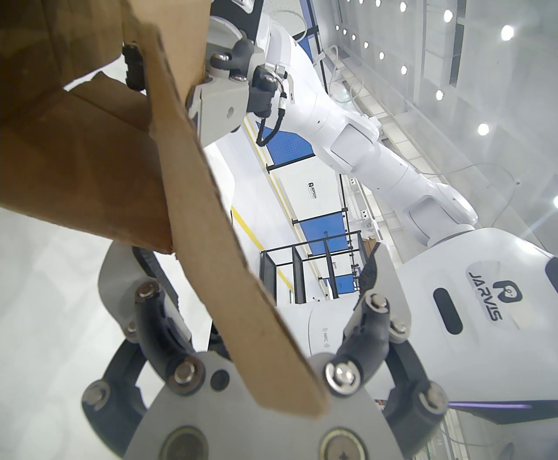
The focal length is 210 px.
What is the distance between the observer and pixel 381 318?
77 mm

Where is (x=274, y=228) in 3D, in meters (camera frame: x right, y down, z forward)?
(0.123, -0.081, 3.172)

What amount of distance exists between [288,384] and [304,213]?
400.1cm

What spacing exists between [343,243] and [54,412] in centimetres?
359.1

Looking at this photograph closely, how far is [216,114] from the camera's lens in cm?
9.0

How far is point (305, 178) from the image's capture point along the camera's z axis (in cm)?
353.6

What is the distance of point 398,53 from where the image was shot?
13.127ft

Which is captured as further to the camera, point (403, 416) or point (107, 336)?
point (107, 336)

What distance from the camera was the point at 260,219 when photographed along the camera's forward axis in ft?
8.725

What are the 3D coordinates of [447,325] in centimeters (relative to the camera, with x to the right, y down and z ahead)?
(26.6, 13.4, 29.1)

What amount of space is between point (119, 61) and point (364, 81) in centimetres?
674.9

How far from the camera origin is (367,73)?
16.779 feet

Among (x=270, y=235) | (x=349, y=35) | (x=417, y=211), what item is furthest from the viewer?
(x=349, y=35)

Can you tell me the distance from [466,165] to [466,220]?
4473 millimetres

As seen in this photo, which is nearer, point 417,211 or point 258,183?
point 417,211

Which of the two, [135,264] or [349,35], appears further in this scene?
[349,35]

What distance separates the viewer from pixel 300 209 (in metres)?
3.924

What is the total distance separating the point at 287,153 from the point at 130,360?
3416mm

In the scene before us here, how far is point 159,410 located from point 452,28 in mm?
5010

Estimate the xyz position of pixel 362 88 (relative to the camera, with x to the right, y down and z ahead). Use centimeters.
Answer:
(247.9, -377.6, 523.8)

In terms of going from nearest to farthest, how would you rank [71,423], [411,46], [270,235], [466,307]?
[71,423] < [466,307] < [270,235] < [411,46]

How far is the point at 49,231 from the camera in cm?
18.8

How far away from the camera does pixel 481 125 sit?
291.7cm
